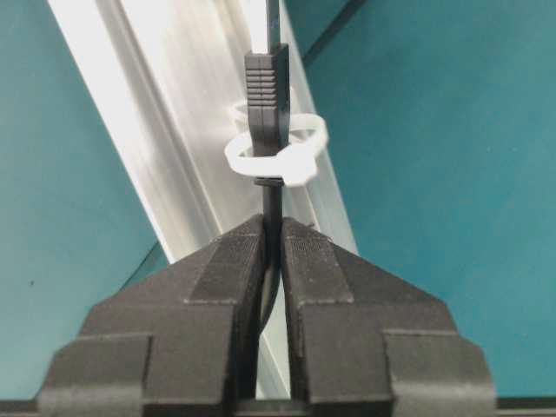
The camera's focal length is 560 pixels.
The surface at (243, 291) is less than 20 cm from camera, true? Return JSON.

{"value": true}

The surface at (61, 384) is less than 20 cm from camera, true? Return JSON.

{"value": true}

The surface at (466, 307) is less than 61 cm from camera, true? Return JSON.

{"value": true}

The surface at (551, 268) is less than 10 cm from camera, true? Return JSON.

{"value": false}

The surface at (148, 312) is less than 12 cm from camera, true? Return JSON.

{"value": true}

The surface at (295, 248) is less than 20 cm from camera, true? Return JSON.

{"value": true}

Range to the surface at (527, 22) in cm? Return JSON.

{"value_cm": 21.1}

